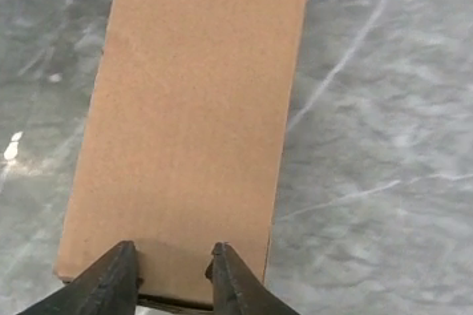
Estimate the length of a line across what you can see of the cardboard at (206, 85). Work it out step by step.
Real size ≈ 6.0 cm
Edges: (101, 65), (288, 101)
Apparent size = √((288 - 101)² + (101 - 65)²) = 190 px
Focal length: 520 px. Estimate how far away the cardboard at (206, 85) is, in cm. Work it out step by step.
Depth = focal length · real size / apparent size = 520 · 6.0 / 190 = 16.4 cm
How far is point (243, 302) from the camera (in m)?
0.099
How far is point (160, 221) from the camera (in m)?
0.156
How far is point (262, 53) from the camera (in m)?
0.165
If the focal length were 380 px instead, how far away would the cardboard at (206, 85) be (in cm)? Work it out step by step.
Depth = focal length · real size / apparent size = 380 · 6.0 / 190 = 12.0 cm
